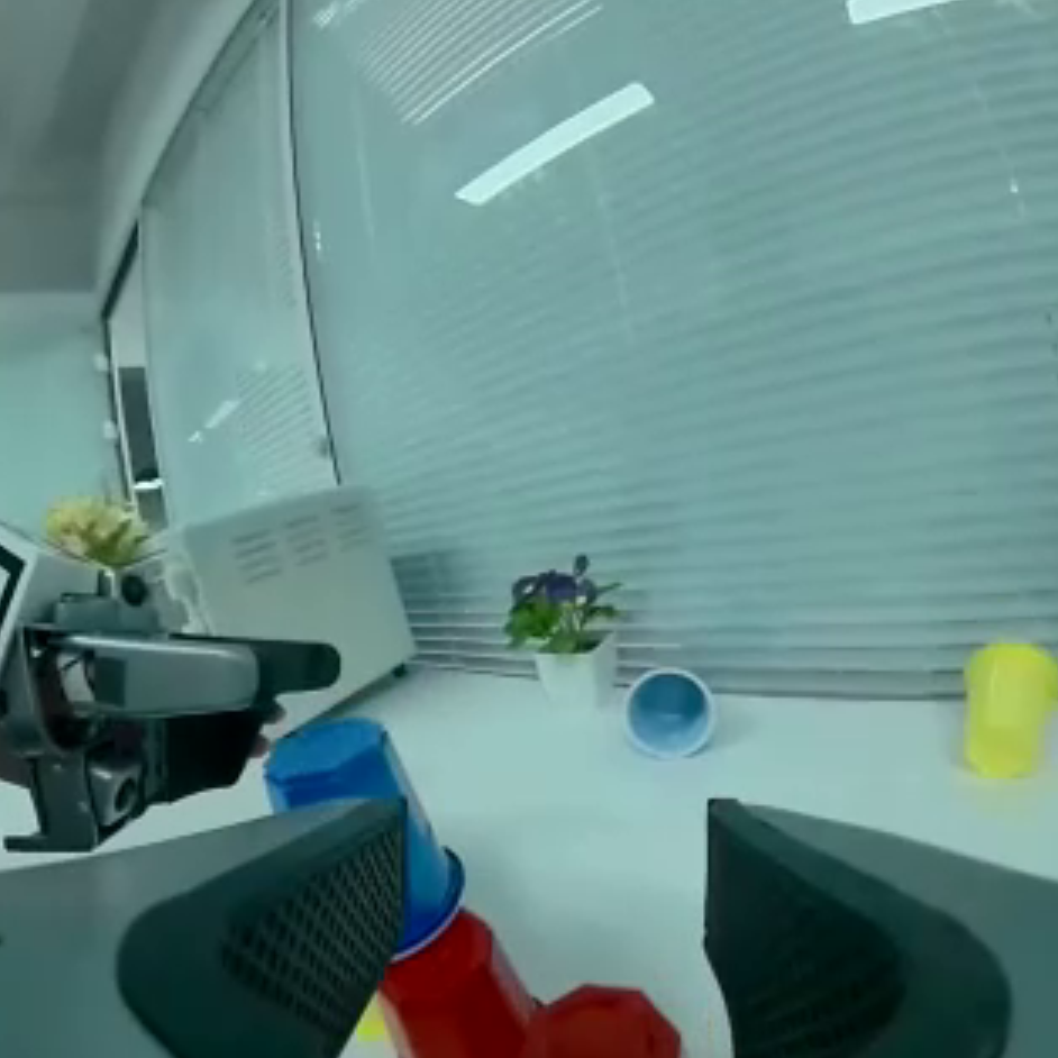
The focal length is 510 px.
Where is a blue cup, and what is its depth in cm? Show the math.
Position in the image: (668, 712)
Edges: (625, 712), (712, 712)
Apparent size = 712 − 625 = 87 px
Actual size ≈ 7.1 cm
Distance from the camera = focal length × actual size / apparent size = 510 × 7.1 / 87 = 41.6 cm
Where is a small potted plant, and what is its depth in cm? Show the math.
Position in the image: (564, 618)
Edges: (562, 574), (562, 702)
Apparent size = 702 − 574 = 128 px
Actual size ≈ 13.1 cm
Distance from the camera = focal length × actual size / apparent size = 510 × 13.1 / 128 = 52.2 cm
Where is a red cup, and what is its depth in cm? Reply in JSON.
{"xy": [459, 1009], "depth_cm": 13.3}
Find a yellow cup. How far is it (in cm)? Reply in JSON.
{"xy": [1012, 685], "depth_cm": 25.8}
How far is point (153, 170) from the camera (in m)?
1.194
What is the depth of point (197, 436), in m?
1.185
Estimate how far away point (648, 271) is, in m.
0.460
